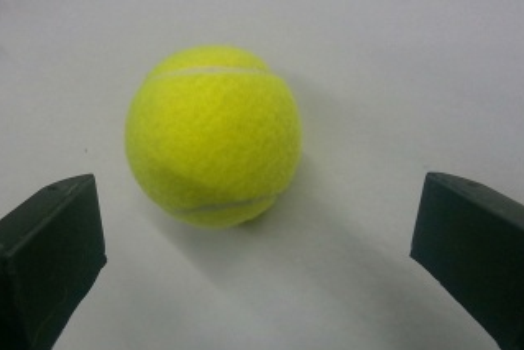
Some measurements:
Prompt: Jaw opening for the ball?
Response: 0.059 m

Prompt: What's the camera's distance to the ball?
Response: 0.105 m

